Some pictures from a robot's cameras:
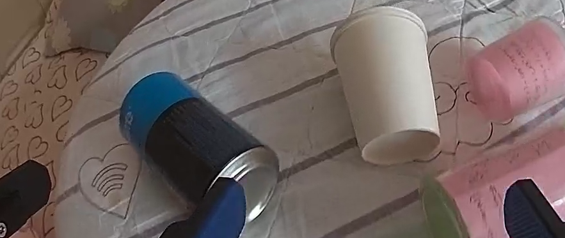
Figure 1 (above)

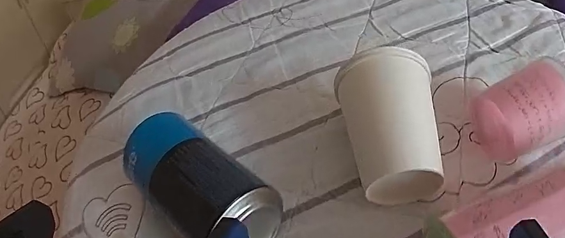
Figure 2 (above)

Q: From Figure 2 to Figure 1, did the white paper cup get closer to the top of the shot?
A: yes
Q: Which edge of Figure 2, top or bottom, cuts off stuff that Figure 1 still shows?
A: bottom
